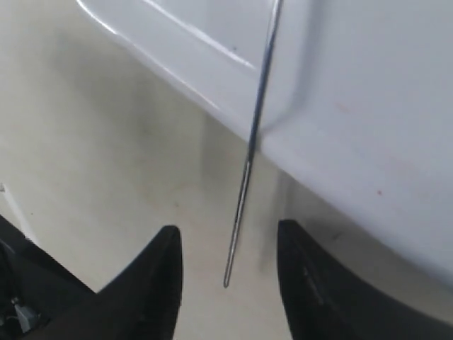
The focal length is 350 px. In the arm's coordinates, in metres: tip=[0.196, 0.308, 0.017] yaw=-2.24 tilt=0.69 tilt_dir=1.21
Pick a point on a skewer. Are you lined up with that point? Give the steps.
Skewer: pixel (248, 163)
Where the gripper would land if it went straight down: (262, 221)
Error right in the image ≈ -0.009 m
Error up in the image ≈ 0.023 m
Image right, in the arm's axes = (cos(yaw), sin(yaw)) = (cos(-2.24), sin(-2.24)) = (-0.620, -0.784)
Image up, in the arm's axes = (-sin(yaw), cos(yaw)) = (0.784, -0.620)
Move = error right * image right + error up * image up = -0.009 * (-0.620, -0.784) + 0.023 * (0.784, -0.620) = (0.024, -0.007) m
New position = tip + move = (0.196, 0.308) + (0.024, -0.007) = (0.220, 0.301) m
Distance to move = sqrt(0.024^2 + (-0.007)^2) = 0.025 m
Lined up (within 0.02 m)? 0.025 >= 0.02, so no
